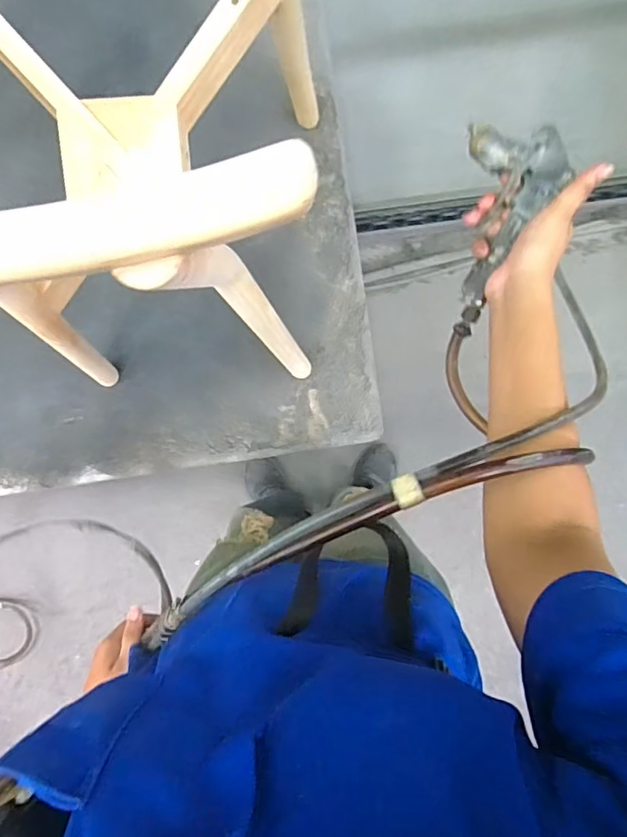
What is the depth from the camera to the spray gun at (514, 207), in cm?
49.7
